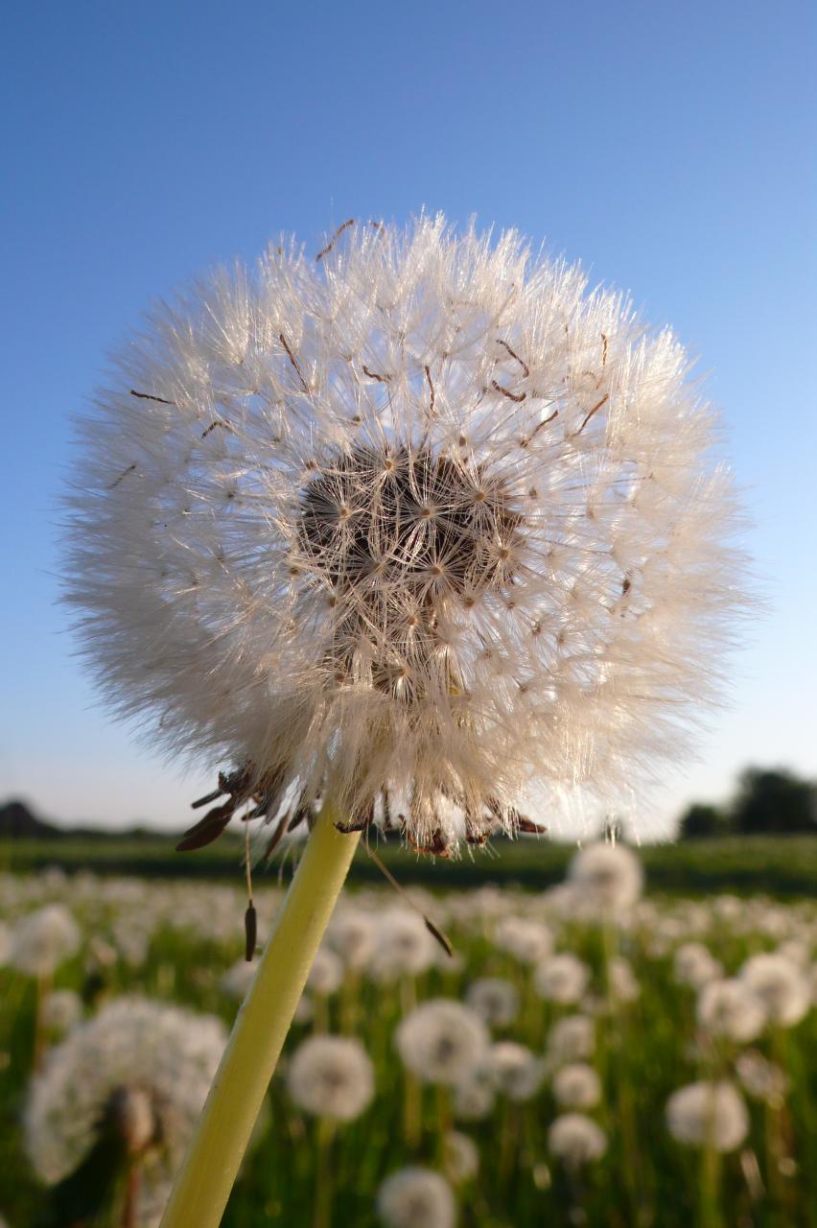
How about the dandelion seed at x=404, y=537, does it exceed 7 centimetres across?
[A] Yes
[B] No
[B]
